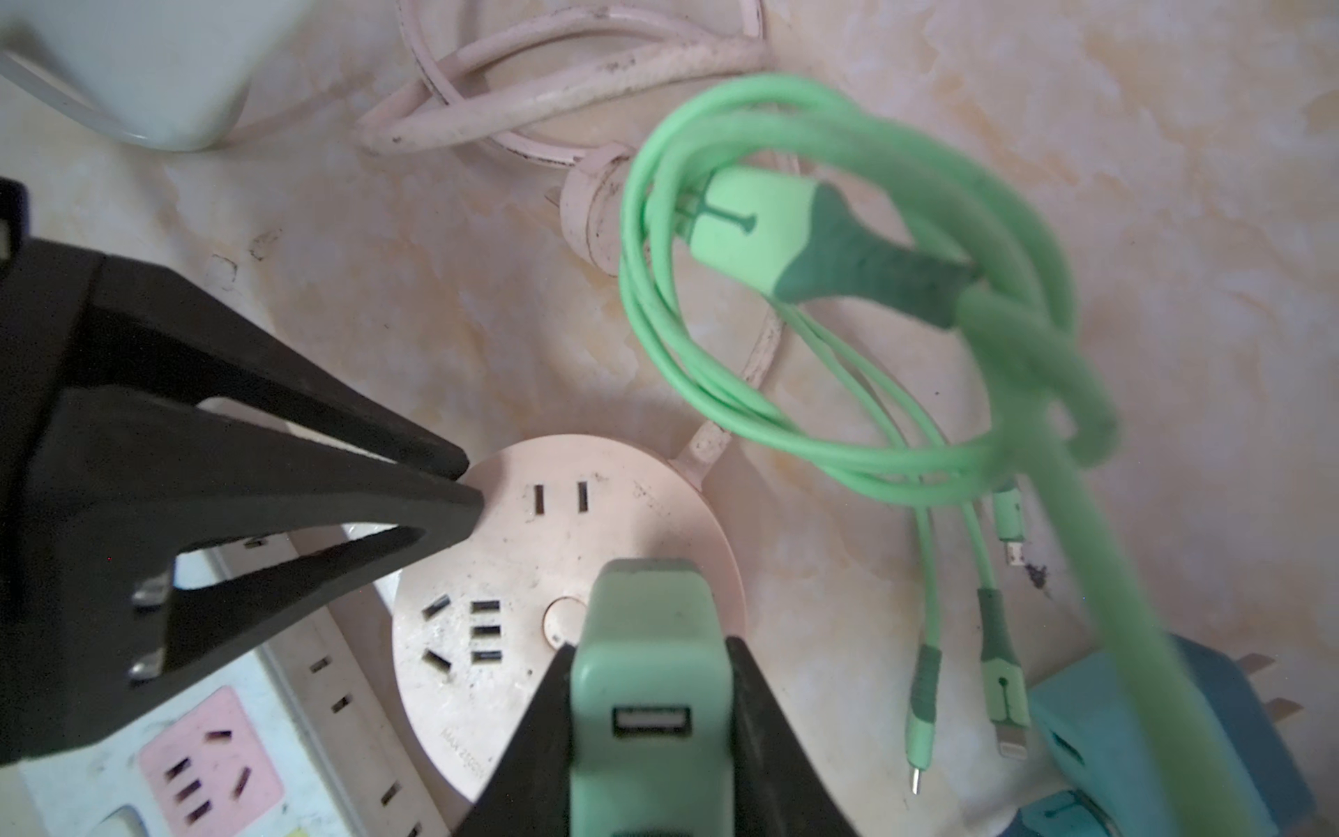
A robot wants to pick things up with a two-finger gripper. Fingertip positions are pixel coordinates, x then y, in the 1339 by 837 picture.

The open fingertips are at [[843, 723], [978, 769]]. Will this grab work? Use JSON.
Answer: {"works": true}

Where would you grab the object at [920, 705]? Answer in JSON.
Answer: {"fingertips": [[871, 690], [963, 718]]}

